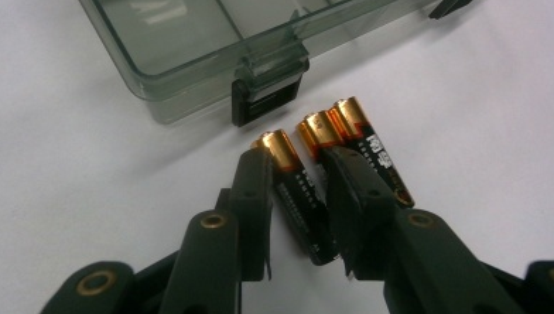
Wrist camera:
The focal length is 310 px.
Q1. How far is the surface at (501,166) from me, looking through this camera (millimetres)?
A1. approx. 154 millimetres

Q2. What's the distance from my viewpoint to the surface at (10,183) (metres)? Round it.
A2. approx. 0.09 metres

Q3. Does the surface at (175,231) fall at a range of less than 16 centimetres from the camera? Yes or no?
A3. yes

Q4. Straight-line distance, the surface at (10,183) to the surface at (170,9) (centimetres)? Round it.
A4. approx. 8 centimetres

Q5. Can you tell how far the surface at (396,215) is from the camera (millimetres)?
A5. approx. 71 millimetres

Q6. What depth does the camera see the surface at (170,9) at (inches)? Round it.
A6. approx. 5 inches

